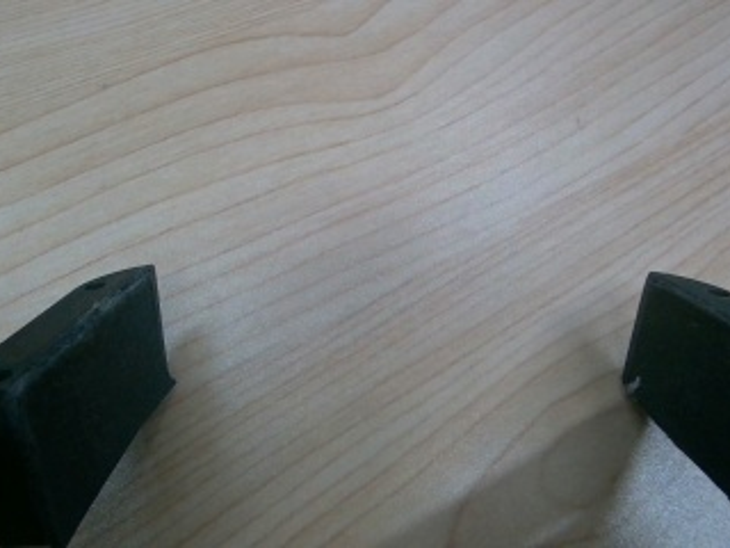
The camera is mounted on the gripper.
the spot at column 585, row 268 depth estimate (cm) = 11.0
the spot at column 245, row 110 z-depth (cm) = 12.5
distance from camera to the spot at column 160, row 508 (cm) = 8.6
